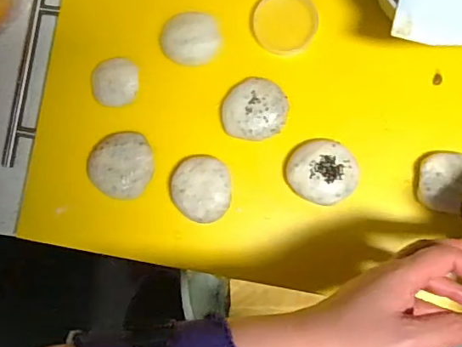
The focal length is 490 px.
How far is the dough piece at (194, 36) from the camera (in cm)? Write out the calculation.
Edges: (159, 39), (222, 39)
Physical span ≈ 5.8 cm
Span in pixels = 222 - 159 = 63 px
Distance from the camera = focal length × physical span / span in pixels = 490 × 5.8 / 63 = 45.1 cm
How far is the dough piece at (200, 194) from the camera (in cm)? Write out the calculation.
Edges: (200, 156), (200, 223)
Physical span ≈ 6.1 cm
Span in pixels = 223 - 156 = 67 px
Distance from the camera = focal length × physical span / span in pixels = 490 × 6.1 / 67 = 44.6 cm
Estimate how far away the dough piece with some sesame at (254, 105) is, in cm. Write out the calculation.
Edges: (220, 110), (288, 109)
Physical span ≈ 6.3 cm
Span in pixels = √((288 - 220)² + (110 - 109)²) = 68 px
Distance from the camera = focal length × physical span / span in pixels = 490 × 6.3 / 68 = 45.4 cm
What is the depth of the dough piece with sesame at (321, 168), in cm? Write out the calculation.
Edges: (284, 172), (359, 172)
Physical span ≈ 6.7 cm
Span in pixels = 359 - 284 = 75 px
Distance from the camera = focal length × physical span / span in pixels = 490 × 6.7 / 75 = 43.8 cm
